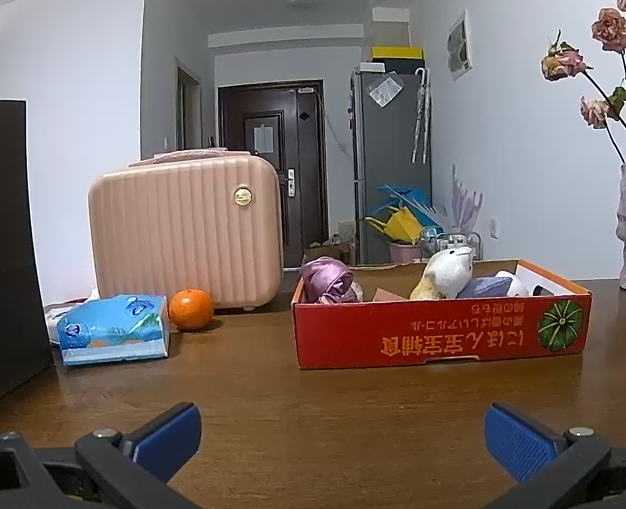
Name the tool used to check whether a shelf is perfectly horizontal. A spirit level
What depth does the camera see the tissue pack at (112, 329) at? I'd say 47.5 cm.
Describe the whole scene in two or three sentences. A brown wooden table holds a pink ribbed case, a blue soft pack, an orange fruit and an open red box with a plush toy and other items inside. Behind it are a dark door, a tall grey fridge and pale walls, with pinkish flowers at the right edge. Two gripper fingers with blue pads reach in at the bottom of the view.
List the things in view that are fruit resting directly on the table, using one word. Orange
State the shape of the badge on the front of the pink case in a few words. Round, like a disc
